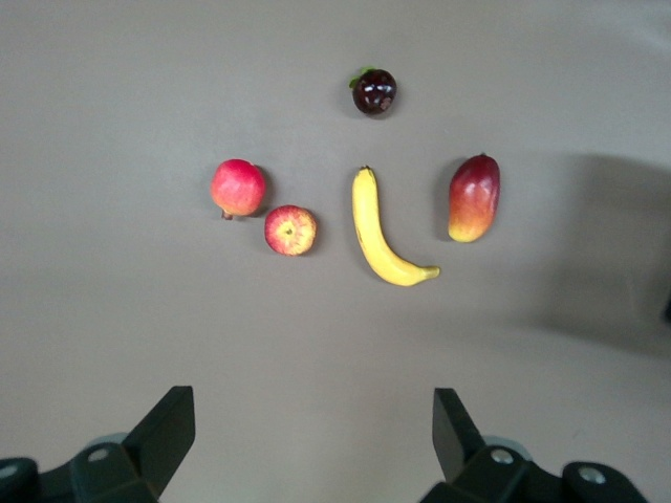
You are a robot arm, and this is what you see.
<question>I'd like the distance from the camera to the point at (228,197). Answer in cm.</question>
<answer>55.6</answer>
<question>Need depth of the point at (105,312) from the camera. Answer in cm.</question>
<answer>66.1</answer>
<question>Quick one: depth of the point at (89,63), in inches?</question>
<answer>24.3</answer>
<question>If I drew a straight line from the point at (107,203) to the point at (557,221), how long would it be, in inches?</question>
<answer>27.1</answer>
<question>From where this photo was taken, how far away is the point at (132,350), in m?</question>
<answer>0.665</answer>
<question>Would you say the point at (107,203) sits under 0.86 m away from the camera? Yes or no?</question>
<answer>Yes.</answer>
